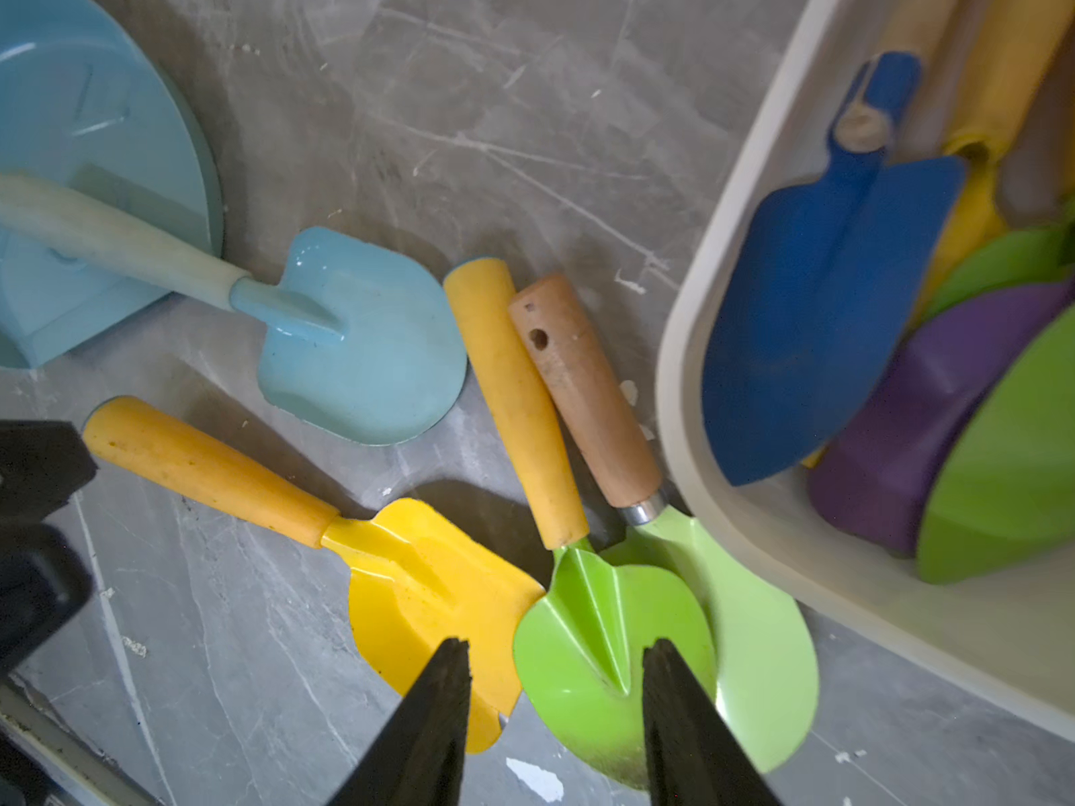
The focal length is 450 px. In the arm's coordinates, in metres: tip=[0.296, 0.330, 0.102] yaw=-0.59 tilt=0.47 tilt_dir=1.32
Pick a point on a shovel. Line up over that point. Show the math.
Shovel: at (433, 589)
Spot straight below the gripper: (580, 555)
Error right in the image ≈ -0.064 m
Error up in the image ≈ -0.023 m
Image right, in the arm's axes = (cos(yaw), sin(yaw)) = (cos(-0.59), sin(-0.59)) = (0.831, -0.556)
Image up, in the arm's axes = (-sin(yaw), cos(yaw)) = (0.556, 0.831)
Move = error right × image right + error up × image up = -0.064 × (0.831, -0.556) + (-0.023) × (0.556, 0.831) = (-0.066, 0.016) m
New position = tip + move = (0.296, 0.330) + (-0.066, 0.016) = (0.230, 0.346) m
Length of the move = √((-0.066)² + 0.016²) = 0.068 m
Lined up before moving (within 0.02 m)? 0.068 ≥ 0.02, so no
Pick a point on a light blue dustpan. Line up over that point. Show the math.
Light blue dustpan: at (25, 85)
Spot straight below the gripper: (580, 555)
Error right in the image ≈ -0.256 m
Error up in the image ≈ 0.180 m
Image right, in the arm's axes = (cos(yaw), sin(yaw)) = (cos(-0.59), sin(-0.59)) = (0.831, -0.556)
Image up, in the arm's axes = (-sin(yaw), cos(yaw)) = (0.556, 0.831)
Move = error right × image right + error up × image up = -0.256 × (0.831, -0.556) + 0.180 × (0.556, 0.831) = (-0.113, 0.292) m
New position = tip + move = (0.296, 0.330) + (-0.113, 0.292) = (0.183, 0.622) m
Length of the move = √((-0.113)² + 0.292²) = 0.313 m
Lined up before moving (within 0.02 m)? 0.313 ≥ 0.02, so no
